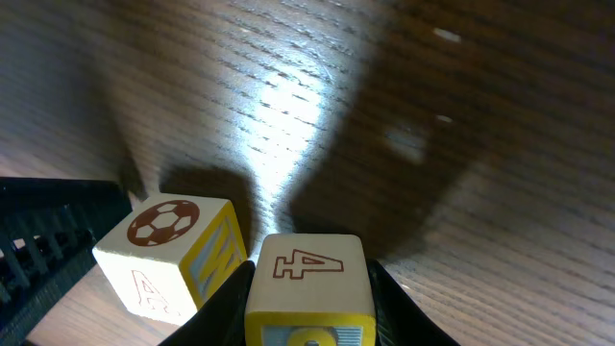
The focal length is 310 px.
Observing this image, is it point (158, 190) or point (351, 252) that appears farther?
point (158, 190)

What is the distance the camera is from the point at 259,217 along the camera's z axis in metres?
0.102

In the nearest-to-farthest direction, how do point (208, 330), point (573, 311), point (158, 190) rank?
point (208, 330) < point (573, 311) < point (158, 190)

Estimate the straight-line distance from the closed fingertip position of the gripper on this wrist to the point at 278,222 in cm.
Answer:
2.1

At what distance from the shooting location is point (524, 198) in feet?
0.242

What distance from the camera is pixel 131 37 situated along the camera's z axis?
81 mm

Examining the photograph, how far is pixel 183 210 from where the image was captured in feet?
0.318

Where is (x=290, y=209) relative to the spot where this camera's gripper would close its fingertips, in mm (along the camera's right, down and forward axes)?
(-4, -23, 1)

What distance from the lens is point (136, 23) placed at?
0.258 ft

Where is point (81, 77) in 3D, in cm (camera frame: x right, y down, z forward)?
(-6.7, -2.8, 9.3)

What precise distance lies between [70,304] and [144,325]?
0.182ft

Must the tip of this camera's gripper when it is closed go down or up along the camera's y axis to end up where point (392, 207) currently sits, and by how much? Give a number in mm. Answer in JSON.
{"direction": "up", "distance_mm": 25}

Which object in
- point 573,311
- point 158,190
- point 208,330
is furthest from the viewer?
point 158,190

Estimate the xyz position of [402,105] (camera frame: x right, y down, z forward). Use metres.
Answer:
(0.022, -0.015, 0.071)

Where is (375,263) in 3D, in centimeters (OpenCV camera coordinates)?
(2.0, 2.6, 8.8)

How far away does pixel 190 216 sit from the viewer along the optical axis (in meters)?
0.094

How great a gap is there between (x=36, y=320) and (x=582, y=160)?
0.149 m

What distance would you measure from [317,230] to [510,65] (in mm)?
65

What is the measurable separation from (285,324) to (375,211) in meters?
0.038

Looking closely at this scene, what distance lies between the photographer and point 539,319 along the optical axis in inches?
3.58

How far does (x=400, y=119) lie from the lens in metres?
0.072

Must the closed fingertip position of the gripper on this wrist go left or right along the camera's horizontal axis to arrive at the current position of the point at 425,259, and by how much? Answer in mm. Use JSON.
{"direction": "right", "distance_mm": 36}

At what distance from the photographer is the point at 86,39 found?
0.281ft

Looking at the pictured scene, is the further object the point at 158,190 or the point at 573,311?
the point at 158,190
